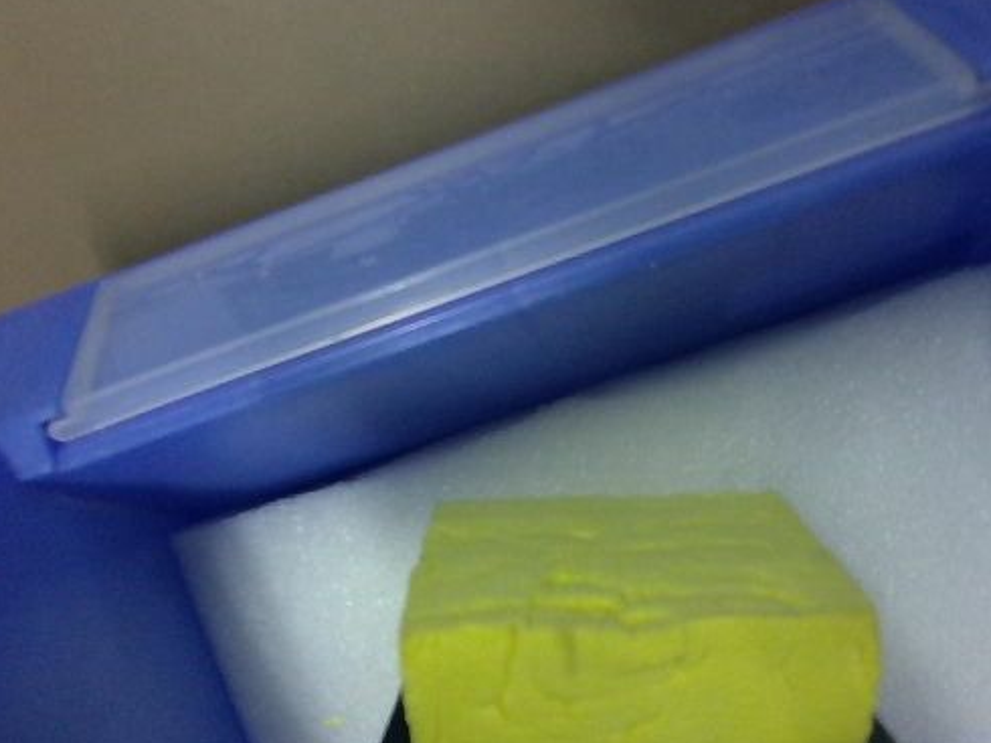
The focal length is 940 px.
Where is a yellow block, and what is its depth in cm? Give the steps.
Position in the image: (640, 671)
Endpoints: (401, 671), (880, 671)
Span in the image = 880 - 401 = 479 px
Real span ≈ 6.7 cm
Depth = focal length × real span / span in the image = 940 × 6.7 / 479 = 13.1 cm
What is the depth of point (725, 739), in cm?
13.4
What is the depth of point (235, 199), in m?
0.220
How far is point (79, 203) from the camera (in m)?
0.221
